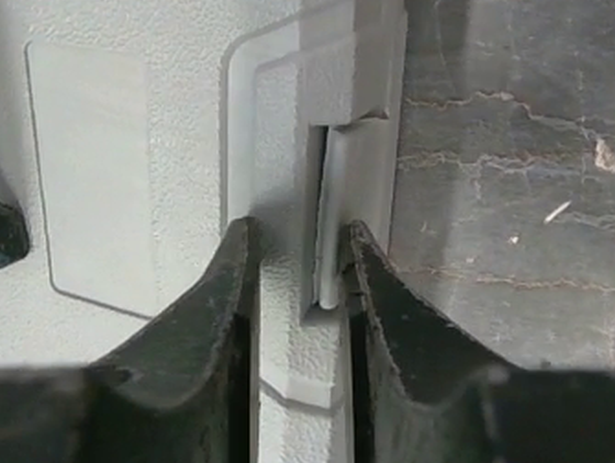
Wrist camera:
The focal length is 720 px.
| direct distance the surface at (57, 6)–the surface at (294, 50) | 0.055 m. |
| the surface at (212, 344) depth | 0.087 m. |
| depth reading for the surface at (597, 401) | 0.035 m. |
